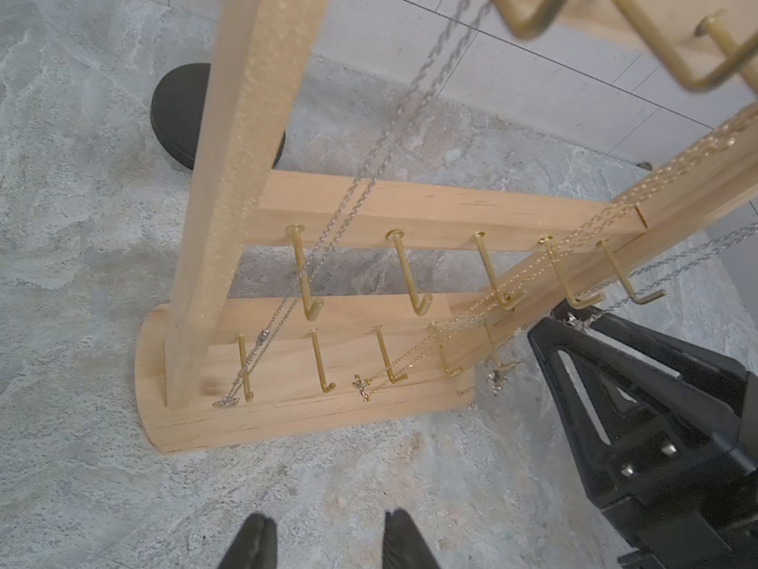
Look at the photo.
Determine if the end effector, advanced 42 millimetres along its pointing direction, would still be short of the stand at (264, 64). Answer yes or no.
no
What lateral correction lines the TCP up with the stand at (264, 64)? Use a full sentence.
The off-center distance of the stand at (264, 64) from the gripper centerline is 13 millimetres to the left.
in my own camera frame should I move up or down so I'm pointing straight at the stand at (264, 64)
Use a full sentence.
To point straight at the stand at (264, 64), the robot's hand shifts in its camera picture up.
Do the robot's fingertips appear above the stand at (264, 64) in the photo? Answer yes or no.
No.
